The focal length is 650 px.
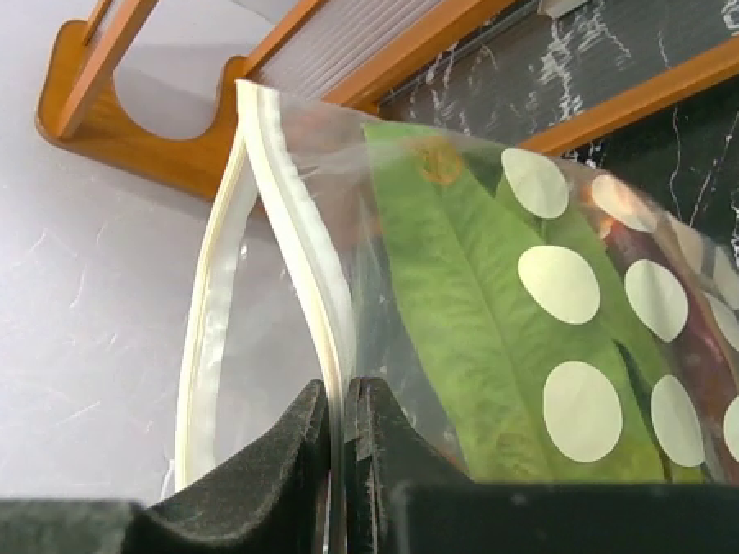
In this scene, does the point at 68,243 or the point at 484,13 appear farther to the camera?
the point at 68,243

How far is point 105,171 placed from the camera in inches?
21.84

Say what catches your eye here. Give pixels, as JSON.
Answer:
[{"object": "green leaf", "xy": [451, 289]}]

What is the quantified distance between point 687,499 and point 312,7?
21.36 inches

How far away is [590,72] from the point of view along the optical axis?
475 millimetres

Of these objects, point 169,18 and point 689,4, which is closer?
point 689,4

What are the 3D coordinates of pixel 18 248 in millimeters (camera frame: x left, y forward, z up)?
(273, 504, 22)

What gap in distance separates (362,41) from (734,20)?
23.0 centimetres

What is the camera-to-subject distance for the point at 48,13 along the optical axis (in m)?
0.551

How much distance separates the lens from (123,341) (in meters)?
0.538

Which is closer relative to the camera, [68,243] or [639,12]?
[639,12]

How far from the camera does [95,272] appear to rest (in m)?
0.535

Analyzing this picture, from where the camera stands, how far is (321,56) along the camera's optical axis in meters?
0.490

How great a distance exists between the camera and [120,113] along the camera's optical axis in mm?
522

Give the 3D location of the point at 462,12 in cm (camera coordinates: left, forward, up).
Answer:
(-4.9, 34.3, 13.7)

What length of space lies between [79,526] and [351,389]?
10.2 cm

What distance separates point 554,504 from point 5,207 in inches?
21.94

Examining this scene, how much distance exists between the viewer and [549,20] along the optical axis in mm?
527
